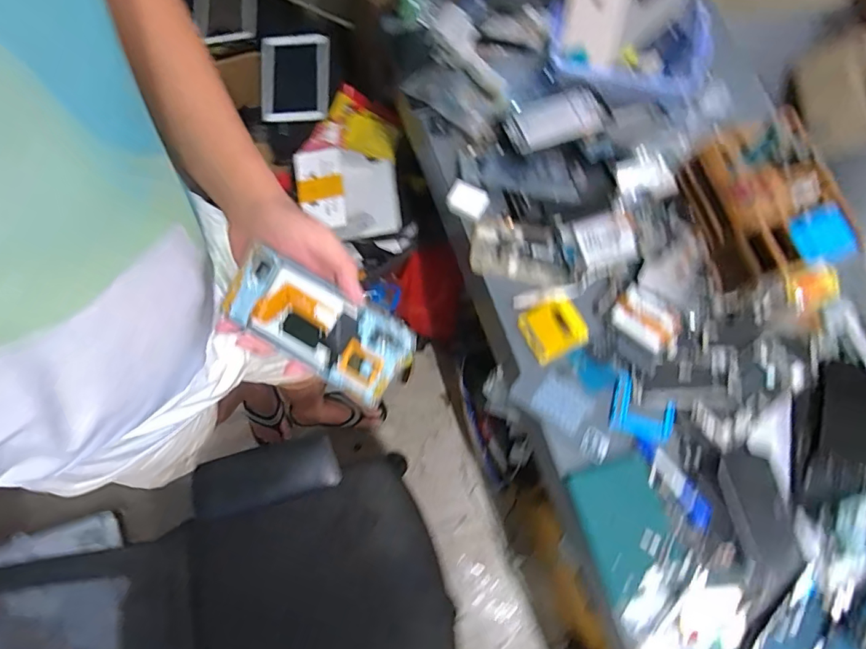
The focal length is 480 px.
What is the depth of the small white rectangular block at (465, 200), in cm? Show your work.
Opposite edges: (448, 191), (486, 210)
Physical span ≈ 6.4 cm
Apparent span = √((486 - 448)² + (210 - 191)²) = 42 px
Depth = focal length · physical span / apparent span = 480 · 6.4 / 42 = 73.1 cm
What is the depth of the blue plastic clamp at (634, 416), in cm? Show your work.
Opposite edges: (611, 396), (674, 425)
Physical span ≈ 9.5 cm
Apparent span = √((674 - 611)² + (425 - 396)²) = 69 px
Depth = focal length · physical span / apparent span = 480 · 9.5 / 69 = 66.1 cm
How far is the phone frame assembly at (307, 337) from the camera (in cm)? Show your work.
Opposite edges: (237, 274), (406, 378)
Physical span ≈ 17.2 cm
Apparent span = √((406 - 237)² + (378 - 274)²) = 198 px
Depth = focal length · physical span / apparent span = 480 · 17.2 / 198 = 41.7 cm
